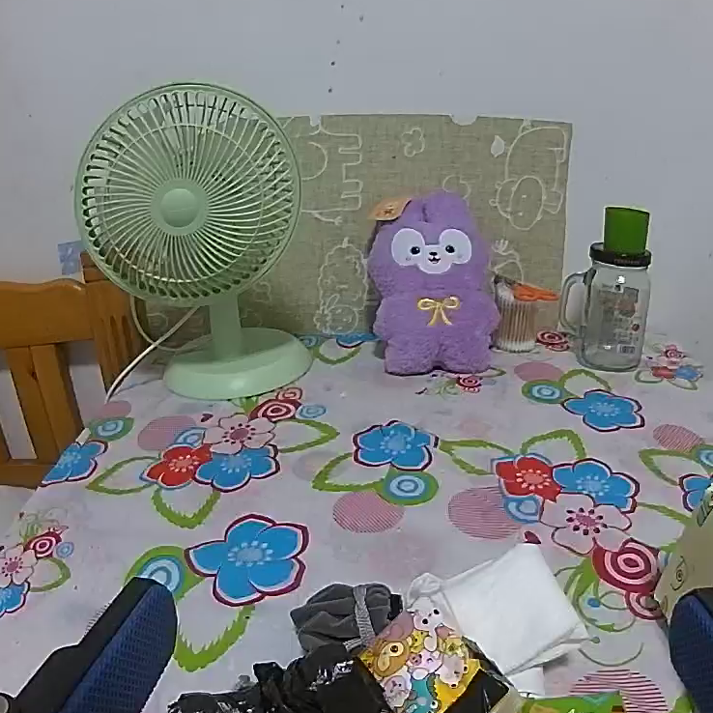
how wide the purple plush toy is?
0.125 m.
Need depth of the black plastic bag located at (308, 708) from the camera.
0.246 m.
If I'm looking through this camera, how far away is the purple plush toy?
0.635 m.
